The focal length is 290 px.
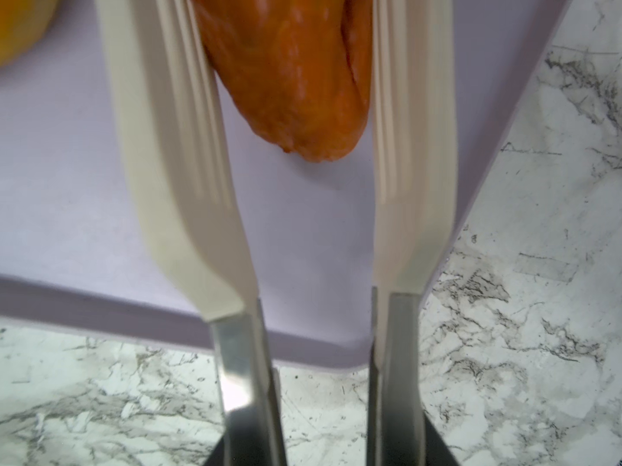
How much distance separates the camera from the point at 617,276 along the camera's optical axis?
0.640 feet

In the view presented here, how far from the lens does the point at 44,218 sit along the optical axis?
0.356ft

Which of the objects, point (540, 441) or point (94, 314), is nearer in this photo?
point (94, 314)

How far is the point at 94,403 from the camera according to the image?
0.137m

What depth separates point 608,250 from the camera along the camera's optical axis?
18.5cm

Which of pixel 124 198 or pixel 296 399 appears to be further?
pixel 296 399

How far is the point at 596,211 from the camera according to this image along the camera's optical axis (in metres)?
0.171

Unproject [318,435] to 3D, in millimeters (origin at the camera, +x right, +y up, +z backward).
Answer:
(5, -113, -173)

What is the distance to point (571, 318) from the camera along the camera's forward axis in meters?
0.197

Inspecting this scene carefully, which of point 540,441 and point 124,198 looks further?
point 540,441

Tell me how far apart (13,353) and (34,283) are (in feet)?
0.105

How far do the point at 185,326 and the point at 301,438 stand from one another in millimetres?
99

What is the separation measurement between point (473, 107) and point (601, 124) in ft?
0.309

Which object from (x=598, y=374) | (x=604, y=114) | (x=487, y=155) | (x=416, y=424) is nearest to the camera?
(x=416, y=424)

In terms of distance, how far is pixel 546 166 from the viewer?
0.152 metres

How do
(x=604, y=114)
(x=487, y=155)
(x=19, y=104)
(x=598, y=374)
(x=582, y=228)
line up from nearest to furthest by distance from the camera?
(x=19, y=104), (x=487, y=155), (x=604, y=114), (x=582, y=228), (x=598, y=374)

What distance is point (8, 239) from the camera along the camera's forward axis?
0.108 m

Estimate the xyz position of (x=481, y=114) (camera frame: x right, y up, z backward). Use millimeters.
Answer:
(79, 52, -129)

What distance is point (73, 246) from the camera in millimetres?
113

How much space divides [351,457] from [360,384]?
55 mm

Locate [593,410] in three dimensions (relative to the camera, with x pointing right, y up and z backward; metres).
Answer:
(0.256, -0.151, -0.244)

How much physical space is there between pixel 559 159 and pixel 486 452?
215 mm

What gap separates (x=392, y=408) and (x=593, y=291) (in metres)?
0.229
